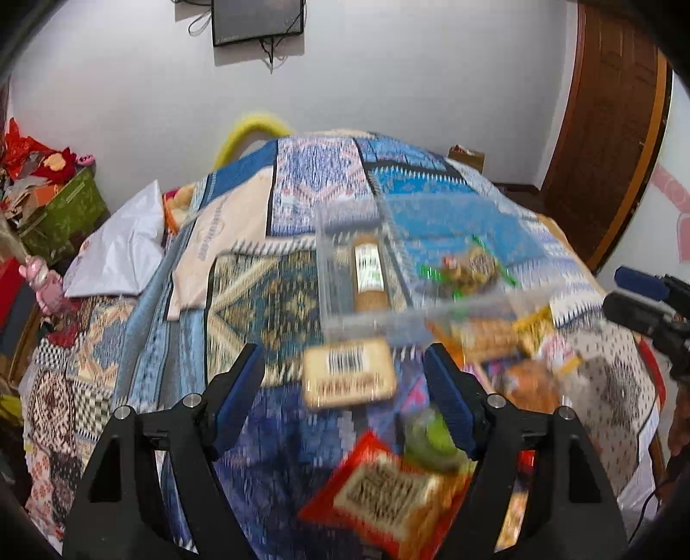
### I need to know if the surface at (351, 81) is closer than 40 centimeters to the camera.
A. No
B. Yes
A.

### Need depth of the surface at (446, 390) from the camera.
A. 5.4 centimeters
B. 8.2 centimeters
B.

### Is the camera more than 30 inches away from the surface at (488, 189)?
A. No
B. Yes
A.

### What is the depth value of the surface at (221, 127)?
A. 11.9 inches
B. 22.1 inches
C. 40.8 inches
C.

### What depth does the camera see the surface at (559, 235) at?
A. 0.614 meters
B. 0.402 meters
B.

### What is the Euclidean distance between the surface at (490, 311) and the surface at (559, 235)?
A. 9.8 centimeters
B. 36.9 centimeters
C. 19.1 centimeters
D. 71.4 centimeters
B.

